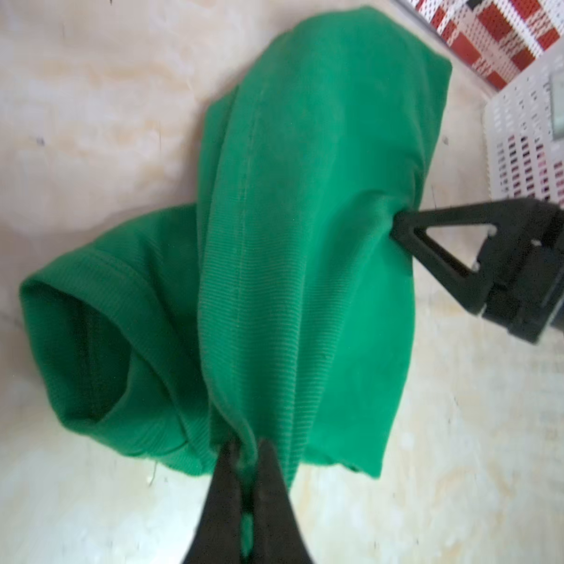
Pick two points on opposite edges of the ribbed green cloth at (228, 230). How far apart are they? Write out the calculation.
Physical size ≈ 21.1 cm
Edge pixels: (194, 474), (251, 68)
Size in pixels = sqrt((251 - 194)^2 + (474 - 68)^2) = 410 px
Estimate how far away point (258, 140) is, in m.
0.161
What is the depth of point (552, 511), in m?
0.389
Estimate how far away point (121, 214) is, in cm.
16.2
